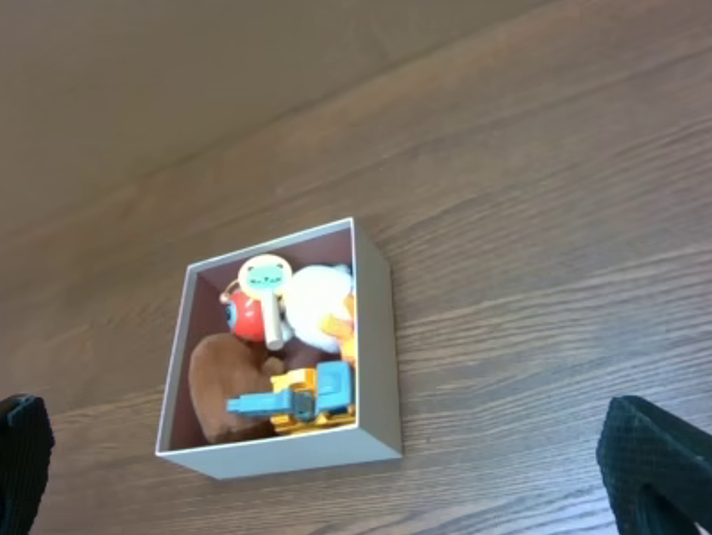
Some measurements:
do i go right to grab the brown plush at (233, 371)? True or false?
False.
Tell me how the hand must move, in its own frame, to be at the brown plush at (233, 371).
Left by 0.076 m, down by 0.266 m and forward by 0.339 m.
